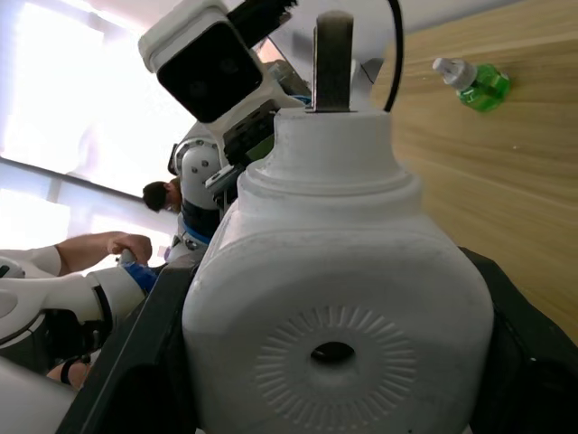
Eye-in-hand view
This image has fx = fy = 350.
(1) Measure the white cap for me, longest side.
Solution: 1.8 inches
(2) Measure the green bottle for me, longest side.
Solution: 3.1 inches
